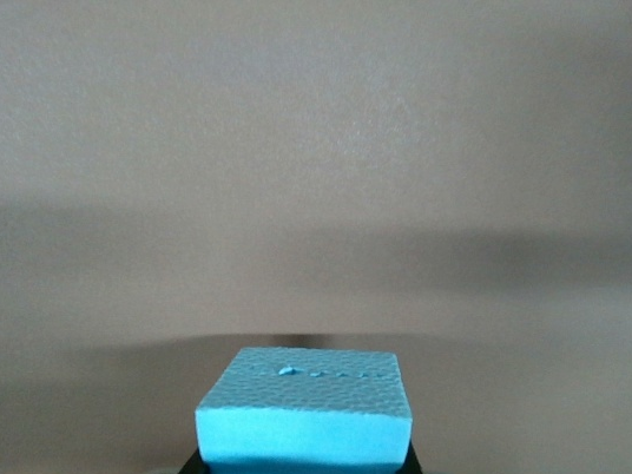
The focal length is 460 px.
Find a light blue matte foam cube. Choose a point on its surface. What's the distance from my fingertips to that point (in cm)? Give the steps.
Where the fingertips would meet: at (309, 460), depth ~ 16.4 cm
Light blue matte foam cube: at (304, 429), depth ~ 12.4 cm
Forward = object depth - fingertip depth = 12.4 - 16.4 = -4.0 cm
Right of the fingertips ~ 0.1 cm
Down from the fingertips ~ -2.4 cm
Total distance = sqrt(forward**2 + right**2 + down**2) = sqrt((-4.0)**2 + 0.1**2 + (-2.4)**2) = 4.7 cm
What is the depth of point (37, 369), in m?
0.19
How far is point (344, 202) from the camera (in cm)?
20.5
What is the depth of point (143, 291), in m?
0.19
